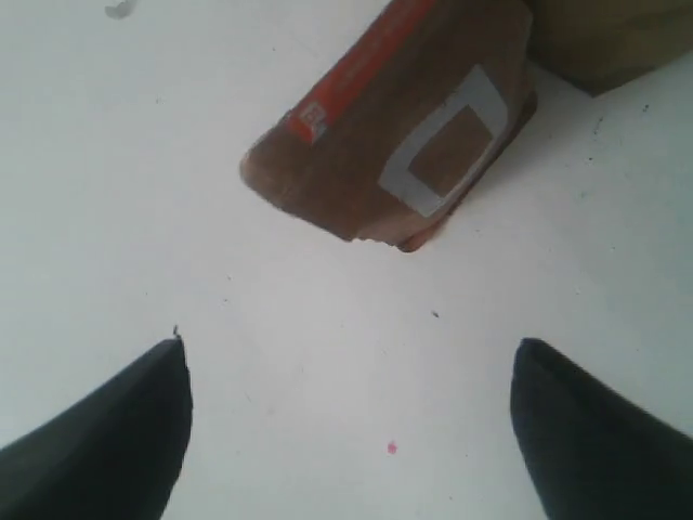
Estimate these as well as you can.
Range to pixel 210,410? 0.366 m
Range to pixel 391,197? 0.236 m
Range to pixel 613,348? 0.294 m
